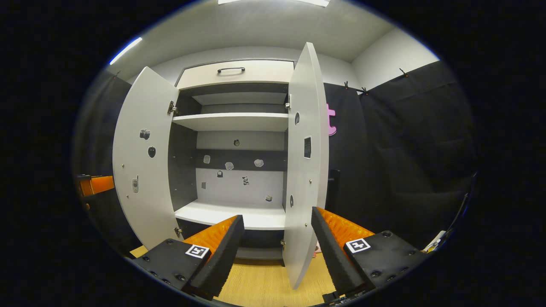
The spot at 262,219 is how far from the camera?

Depth: 54.9 cm.

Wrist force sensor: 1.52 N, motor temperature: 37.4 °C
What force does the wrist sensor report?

The wrist sensor reports a force of 1.52 N.

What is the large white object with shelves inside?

It is a cabinet.

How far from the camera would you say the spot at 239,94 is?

It's roughly 61.5 cm from the lens.

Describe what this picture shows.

A fisheye view shows a white cabinet with its two doors open and its shelves visible, with black and orange gripper fingers in the foreground and black curtains around it.

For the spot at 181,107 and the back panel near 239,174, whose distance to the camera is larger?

The back panel near 239,174 is farther.

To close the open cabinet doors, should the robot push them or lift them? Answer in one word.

Push

